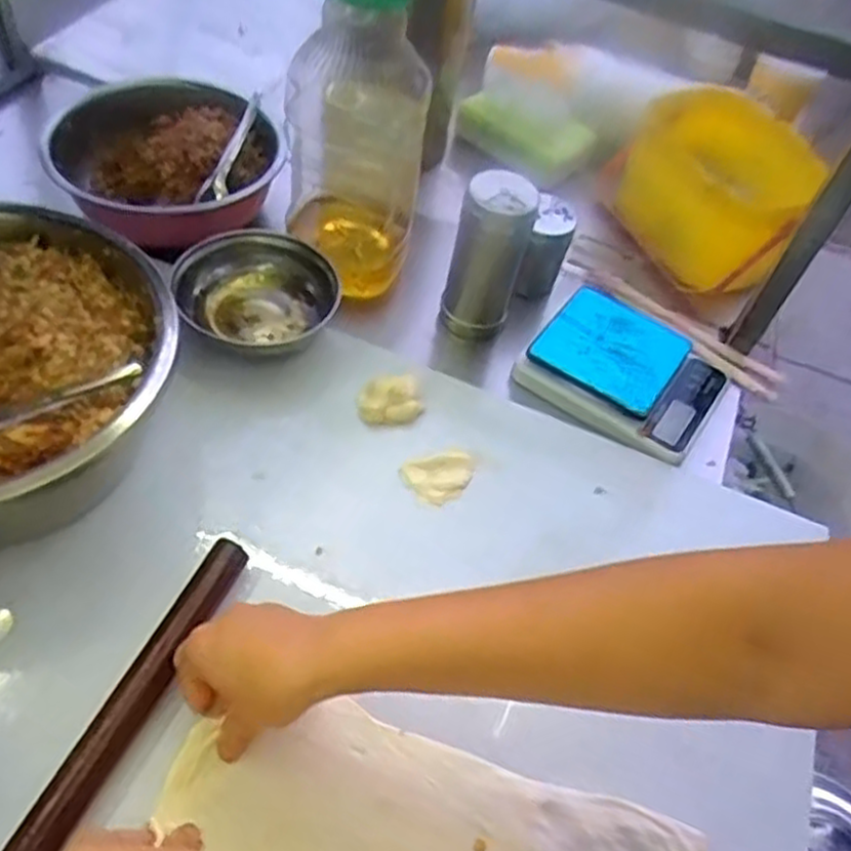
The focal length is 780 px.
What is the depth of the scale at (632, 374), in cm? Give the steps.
Endpoints: (540, 329), (703, 426)
Physical span: about 17.5 cm
Span in the image = sqrt((703 - 540)^2 + (426 - 329)^2) = 190 px
Distance from the camera = focal length * physical span / span in the image = 780 * 17.5 / 190 = 71.8 cm
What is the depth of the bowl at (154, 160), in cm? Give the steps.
Endpoints: (41, 160), (286, 160)
Physical span: about 24.8 cm
Span in the image = 286 - 41 = 245 px
Distance from the camera = focal length * physical span / span in the image = 780 * 24.8 / 245 = 79.0 cm
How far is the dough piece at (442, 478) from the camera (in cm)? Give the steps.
Endpoints: (399, 472), (474, 472)
Physical span: about 6.0 cm
Span in the image = 474 - 399 = 75 px
Distance from the camera = focal length * physical span / span in the image = 780 * 6.0 / 75 = 62.4 cm
